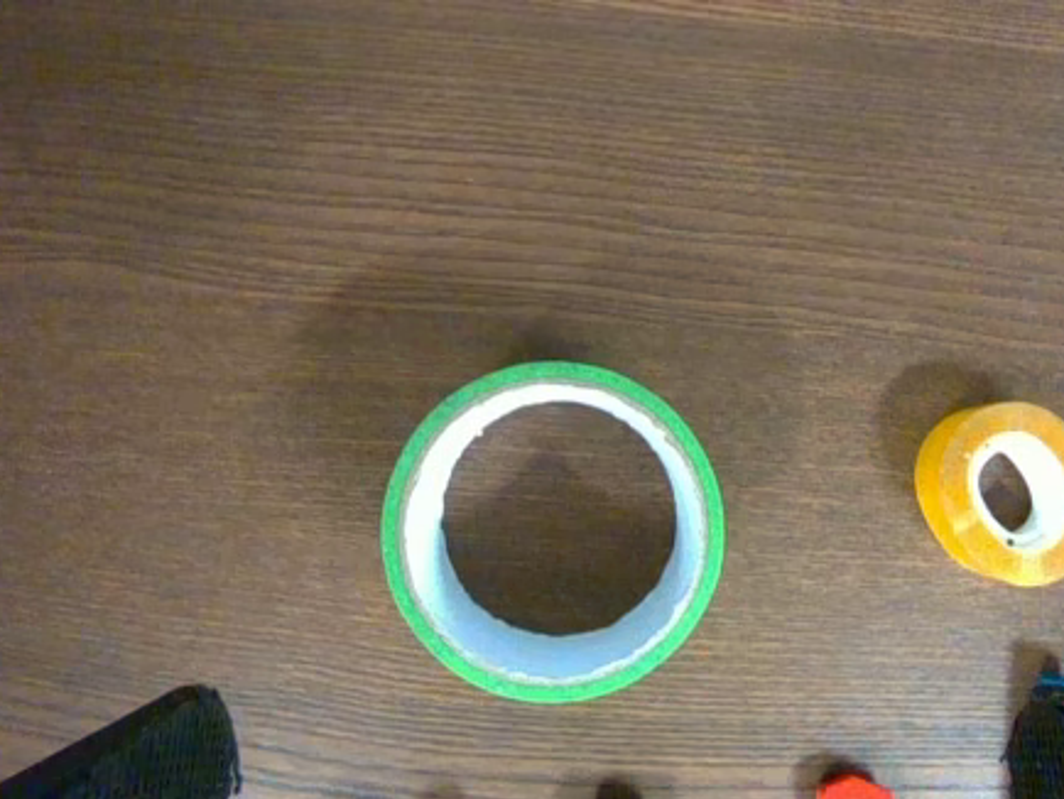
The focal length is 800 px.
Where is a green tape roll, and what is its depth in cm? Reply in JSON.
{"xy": [528, 665], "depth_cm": 21.5}
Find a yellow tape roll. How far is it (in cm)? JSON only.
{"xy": [1030, 555], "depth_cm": 24.8}
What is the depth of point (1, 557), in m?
0.251
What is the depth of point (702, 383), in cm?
26.3
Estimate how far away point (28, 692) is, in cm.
24.9
